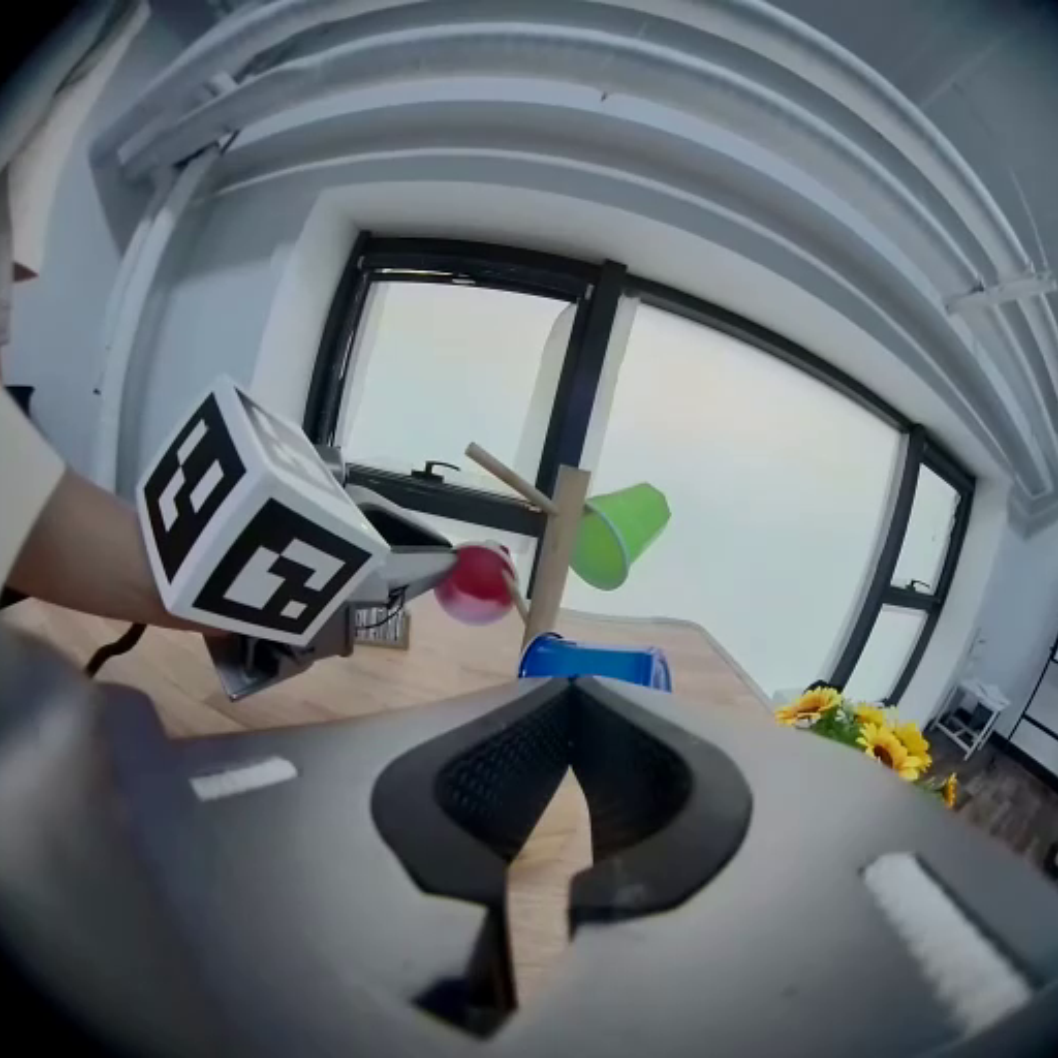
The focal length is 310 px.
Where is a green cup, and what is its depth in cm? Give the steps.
Pixel: (620, 523)
Opposite edges: (584, 508), (643, 551)
Apparent span = sqrt((643 - 584)**2 + (551 - 508)**2) = 73 px
True span ~ 5.1 cm
Depth = focal length * true span / apparent span = 310 * 5.1 / 73 = 21.7 cm
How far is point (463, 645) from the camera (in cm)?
52.2
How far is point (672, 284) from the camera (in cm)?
89.8
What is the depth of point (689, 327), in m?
1.006
